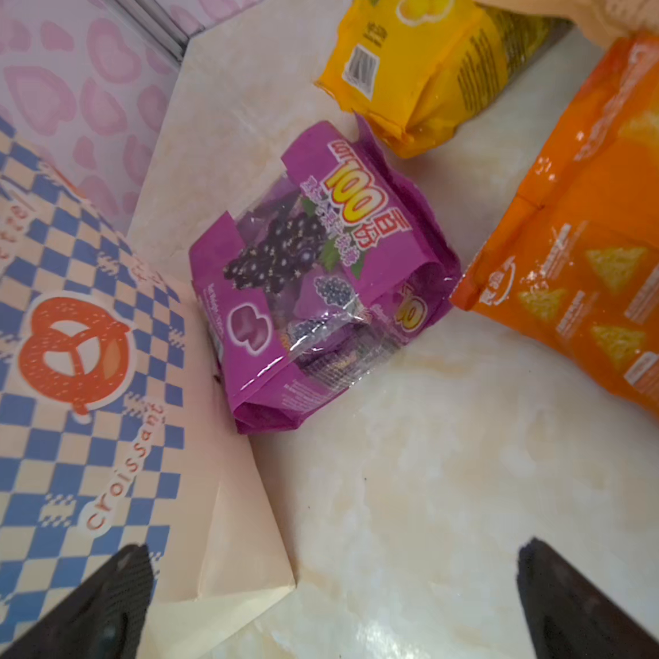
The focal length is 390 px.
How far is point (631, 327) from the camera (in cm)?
15.8
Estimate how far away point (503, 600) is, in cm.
18.6
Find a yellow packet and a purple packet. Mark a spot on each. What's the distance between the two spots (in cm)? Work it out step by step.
Yellow packet: at (423, 58), depth ≈ 21.9 cm
Purple packet: at (324, 278), depth ≈ 21.4 cm
Offset in the image plane ≈ 13.1 cm
Depth offset = 21.9 − 21.4 = 0.5 cm
Total distance = √(offset in the image plane² + depth offset²) = √(13.1² + 0.5²) = 13.1 cm
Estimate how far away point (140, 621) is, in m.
0.092
